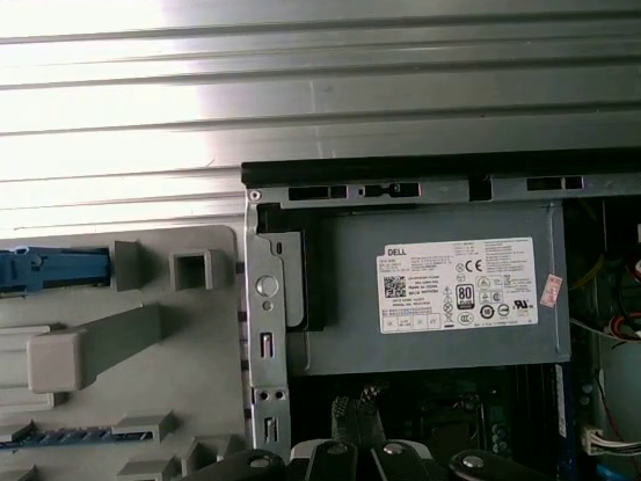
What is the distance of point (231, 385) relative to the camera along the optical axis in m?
0.371

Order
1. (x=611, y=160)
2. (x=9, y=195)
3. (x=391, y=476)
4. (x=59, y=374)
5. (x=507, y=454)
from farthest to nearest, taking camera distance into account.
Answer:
(x=9, y=195) → (x=507, y=454) → (x=59, y=374) → (x=611, y=160) → (x=391, y=476)

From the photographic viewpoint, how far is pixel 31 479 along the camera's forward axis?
364 millimetres

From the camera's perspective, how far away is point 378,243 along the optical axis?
0.723ft

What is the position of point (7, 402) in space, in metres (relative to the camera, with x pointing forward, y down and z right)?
(0.360, 0.127, -0.245)

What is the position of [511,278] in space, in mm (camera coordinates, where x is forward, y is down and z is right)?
(220, 19, 93)

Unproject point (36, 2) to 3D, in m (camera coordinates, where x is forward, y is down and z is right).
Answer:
(0.382, -0.199, -0.237)

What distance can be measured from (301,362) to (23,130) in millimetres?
324

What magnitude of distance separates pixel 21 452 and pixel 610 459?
456 mm

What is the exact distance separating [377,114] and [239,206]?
0.138m

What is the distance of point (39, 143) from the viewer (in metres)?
0.380

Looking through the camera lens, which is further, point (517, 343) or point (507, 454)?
point (507, 454)

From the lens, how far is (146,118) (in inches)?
14.98

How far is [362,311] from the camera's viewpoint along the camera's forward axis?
220 millimetres

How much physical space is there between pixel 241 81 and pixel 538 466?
1.281ft

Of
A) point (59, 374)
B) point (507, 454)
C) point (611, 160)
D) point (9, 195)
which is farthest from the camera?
point (9, 195)

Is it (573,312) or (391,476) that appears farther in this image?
(573,312)

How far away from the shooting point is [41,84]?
38.1cm

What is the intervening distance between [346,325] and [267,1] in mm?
297

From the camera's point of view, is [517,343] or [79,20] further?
[79,20]

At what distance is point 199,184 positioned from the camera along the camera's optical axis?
0.380 m

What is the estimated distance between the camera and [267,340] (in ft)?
0.678

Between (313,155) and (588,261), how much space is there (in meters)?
0.230
